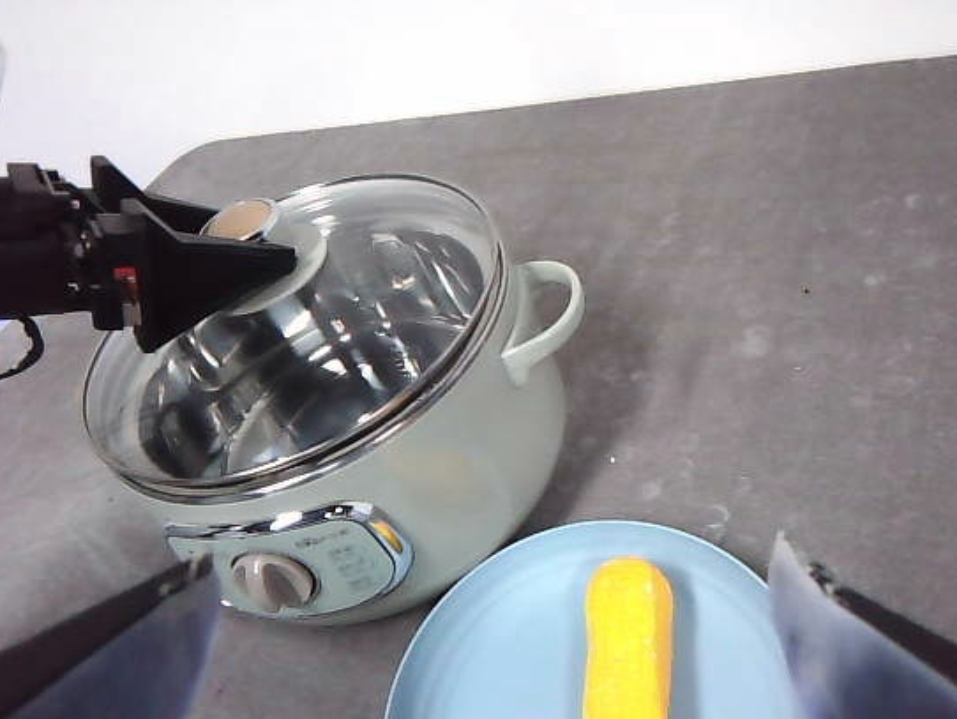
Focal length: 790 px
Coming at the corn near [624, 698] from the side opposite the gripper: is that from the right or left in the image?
Right
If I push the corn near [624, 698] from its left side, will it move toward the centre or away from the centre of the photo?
Away from the centre
